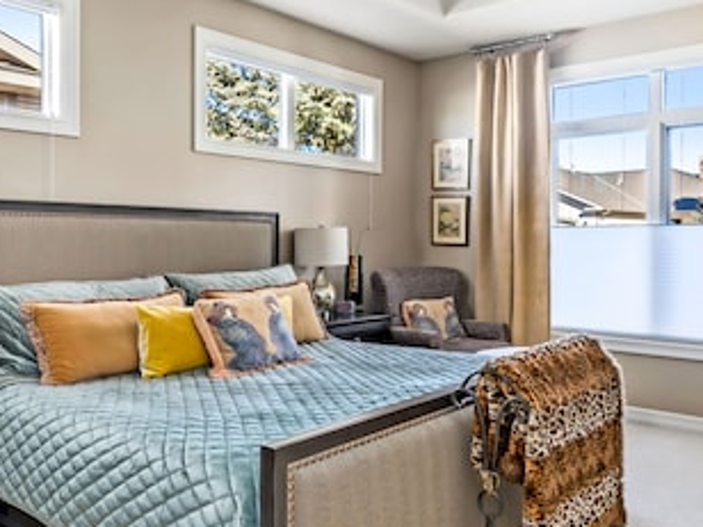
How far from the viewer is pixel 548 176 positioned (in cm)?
499

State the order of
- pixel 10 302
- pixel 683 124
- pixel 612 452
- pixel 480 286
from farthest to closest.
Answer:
pixel 480 286, pixel 683 124, pixel 10 302, pixel 612 452

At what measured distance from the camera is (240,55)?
173 inches

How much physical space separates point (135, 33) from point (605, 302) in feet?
11.5

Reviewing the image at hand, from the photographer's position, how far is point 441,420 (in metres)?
2.21

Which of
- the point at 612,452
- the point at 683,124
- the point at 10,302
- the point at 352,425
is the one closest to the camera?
the point at 352,425

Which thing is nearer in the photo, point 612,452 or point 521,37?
point 612,452

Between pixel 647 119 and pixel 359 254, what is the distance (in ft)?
7.35

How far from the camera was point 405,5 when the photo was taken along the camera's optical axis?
4310 mm

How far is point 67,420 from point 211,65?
254 cm

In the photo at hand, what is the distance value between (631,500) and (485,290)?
2146mm

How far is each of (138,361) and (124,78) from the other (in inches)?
64.3

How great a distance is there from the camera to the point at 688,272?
14.8 ft

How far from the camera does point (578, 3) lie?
4.26m

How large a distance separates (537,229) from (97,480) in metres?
3.59

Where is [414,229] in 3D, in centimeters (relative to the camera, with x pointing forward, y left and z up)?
(578, -52, 29)

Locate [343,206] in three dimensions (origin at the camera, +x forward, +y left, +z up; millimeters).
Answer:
(5184, 51, 430)

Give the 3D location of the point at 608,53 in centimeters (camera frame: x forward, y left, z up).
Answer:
(470, -177, 145)

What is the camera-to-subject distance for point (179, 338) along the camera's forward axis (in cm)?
309

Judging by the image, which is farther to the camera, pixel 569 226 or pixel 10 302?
pixel 569 226

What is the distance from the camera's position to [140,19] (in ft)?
12.7

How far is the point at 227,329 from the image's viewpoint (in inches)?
124

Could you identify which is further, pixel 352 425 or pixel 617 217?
pixel 617 217
